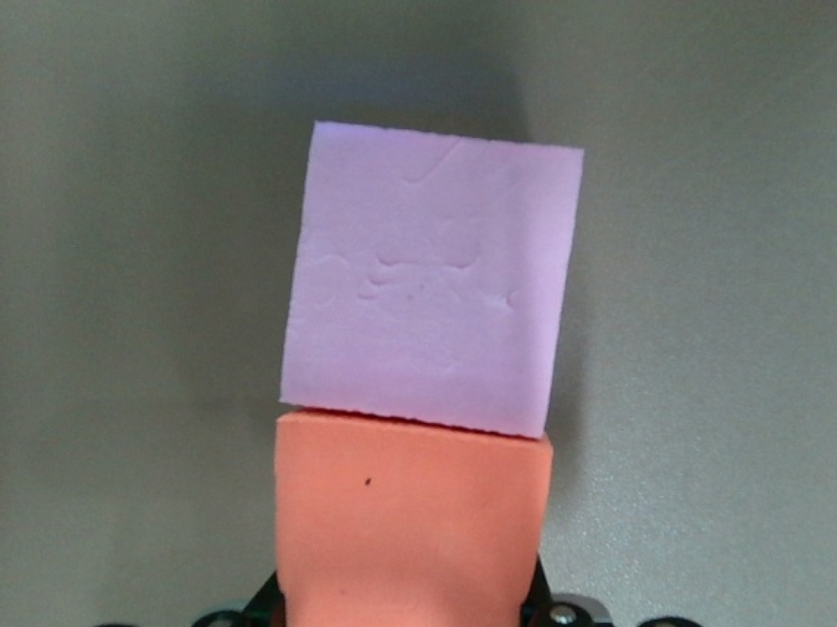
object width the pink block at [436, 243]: 59 mm
